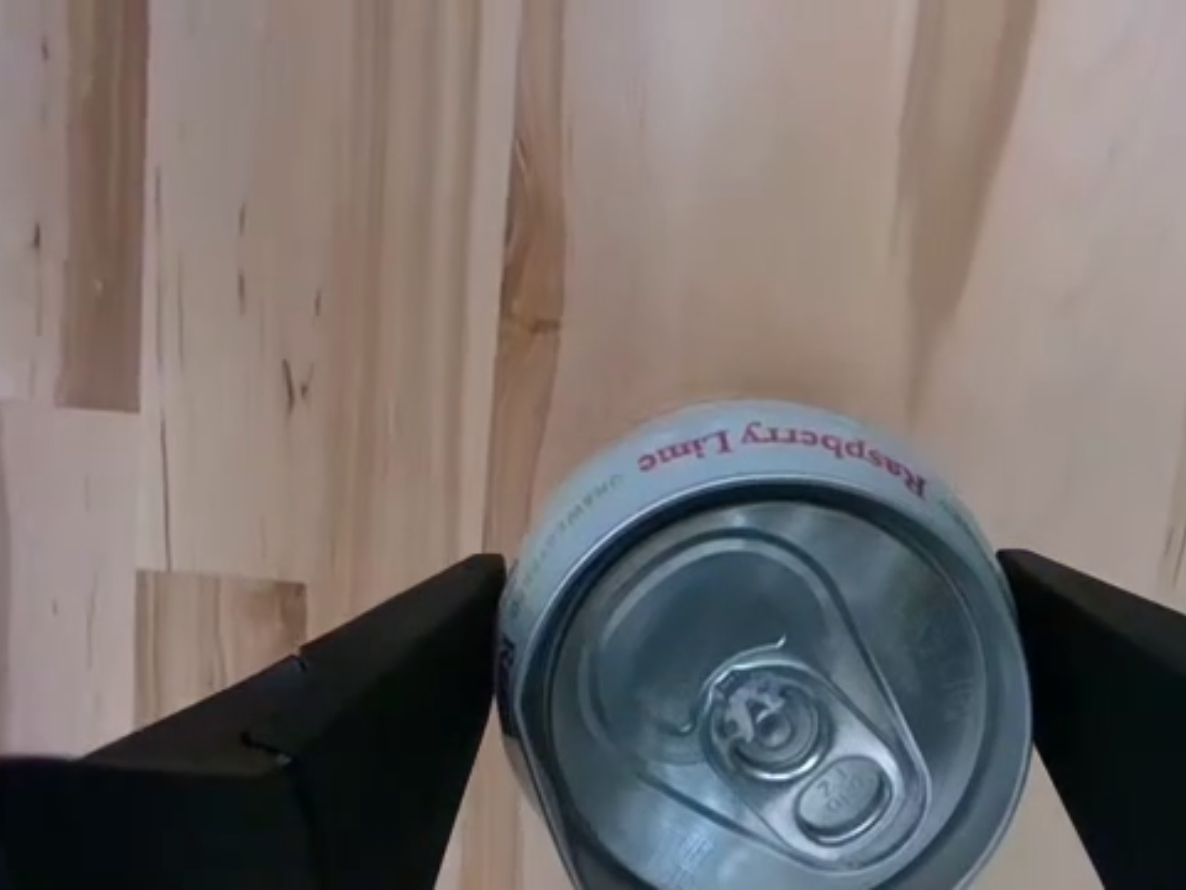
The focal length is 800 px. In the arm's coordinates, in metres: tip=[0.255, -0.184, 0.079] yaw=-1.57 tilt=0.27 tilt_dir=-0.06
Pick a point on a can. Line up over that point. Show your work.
Can: pixel (762, 676)
Going straight down, the gripper lands at: (756, 591)
Error right in the image ≈ -0.002 m
Error up in the image ≈ -0.004 m
Image right, in the arm's axes = (cos(yaw), sin(yaw)) = (cos(-1.57), sin(-1.57)) = (0.001, -1.000)
Image up, in the arm's axes = (-sin(yaw), cos(yaw)) = (1.000, 0.001)
Move = error right · image right + error up · image up = -0.002 · (0.001, -1.000) + (-0.004) · (1.000, 0.001) = (-0.004, 0.002) m
Target = tip + move = (0.255, -0.184) + (-0.004, 0.002) = (0.251, -0.182) m
Distance to move = √((-0.004)² + 0.002²) = 0.004 m
Lined up to begin with (within 0.02 m)? 0.004 < 0.02, so yes
